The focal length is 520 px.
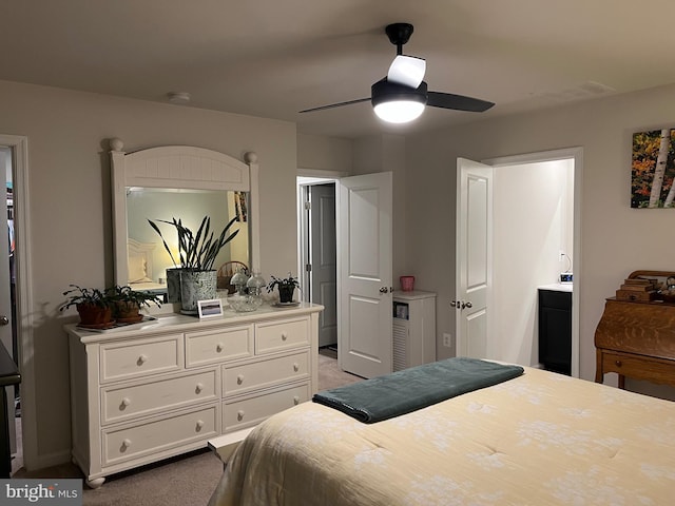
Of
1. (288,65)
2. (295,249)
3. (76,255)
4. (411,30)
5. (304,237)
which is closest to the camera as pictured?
(411,30)

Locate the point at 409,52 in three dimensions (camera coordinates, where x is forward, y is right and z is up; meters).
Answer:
(2.55, 0.36, 0.99)

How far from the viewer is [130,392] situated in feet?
9.82

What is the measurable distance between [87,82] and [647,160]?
11.4ft

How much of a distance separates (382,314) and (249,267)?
4.43 feet

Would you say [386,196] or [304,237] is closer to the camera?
[386,196]

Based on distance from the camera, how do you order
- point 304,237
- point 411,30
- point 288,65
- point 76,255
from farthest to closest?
point 304,237 > point 76,255 > point 288,65 > point 411,30

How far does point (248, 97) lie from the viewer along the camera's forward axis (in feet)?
11.1

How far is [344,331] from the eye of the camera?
5137mm

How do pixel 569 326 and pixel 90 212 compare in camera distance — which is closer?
pixel 90 212

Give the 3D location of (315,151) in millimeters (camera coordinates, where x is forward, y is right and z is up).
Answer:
(4773, -200, 939)

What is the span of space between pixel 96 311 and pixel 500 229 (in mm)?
3310

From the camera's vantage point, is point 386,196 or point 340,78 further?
point 386,196

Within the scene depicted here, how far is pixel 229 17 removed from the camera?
2105 mm

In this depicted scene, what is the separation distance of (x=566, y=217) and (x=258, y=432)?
4.32 meters

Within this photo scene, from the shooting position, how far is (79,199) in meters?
3.23

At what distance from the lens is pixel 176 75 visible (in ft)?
9.43

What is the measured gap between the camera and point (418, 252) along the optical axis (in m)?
4.86

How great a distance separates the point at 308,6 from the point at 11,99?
80.2 inches

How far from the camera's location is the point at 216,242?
3779 millimetres

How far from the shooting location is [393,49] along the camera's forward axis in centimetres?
249

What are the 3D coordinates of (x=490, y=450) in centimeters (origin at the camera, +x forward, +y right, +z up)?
(171, 51, -65)

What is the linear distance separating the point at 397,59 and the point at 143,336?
2080mm
